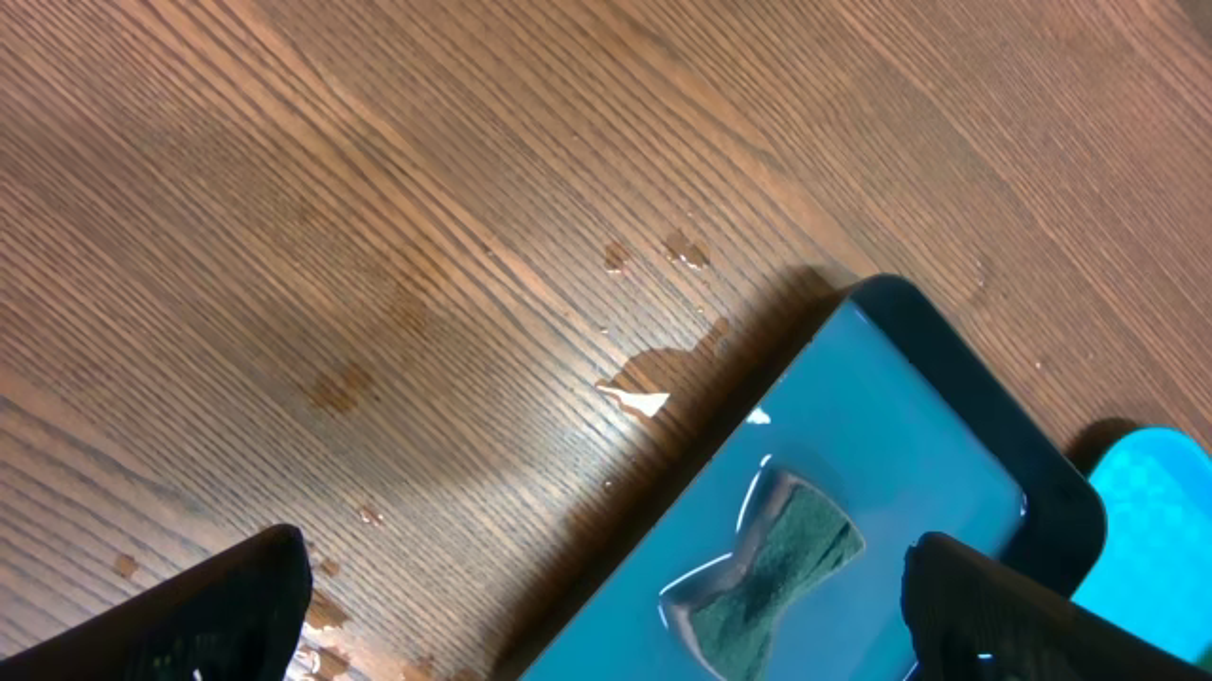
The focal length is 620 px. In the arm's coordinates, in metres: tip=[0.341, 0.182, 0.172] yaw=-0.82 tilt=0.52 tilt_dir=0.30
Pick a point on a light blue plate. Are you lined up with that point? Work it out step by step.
Light blue plate: pixel (1146, 587)
Spot straight below the gripper: (507, 419)
Offset right in the picture: about 0.362 m
Offset up in the picture: about -0.104 m
Picture right, in the arm's axes = (cos(yaw), sin(yaw)) = (cos(-0.82), sin(-0.82)) = (0.682, -0.731)
Picture up, in the arm's axes = (-sin(yaw), cos(yaw)) = (0.731, 0.682)
Move = offset right * picture right + offset up * picture up = 0.362 * (0.682, -0.731) + (-0.104) * (0.731, 0.682) = (0.171, -0.336) m
New position = tip + move = (0.341, 0.182) + (0.171, -0.336) = (0.512, -0.154) m
Distance to move = sqrt(0.171^2 + (-0.336)^2) = 0.377 m
Lined up (within 0.02 m)? 0.377 >= 0.02, so no
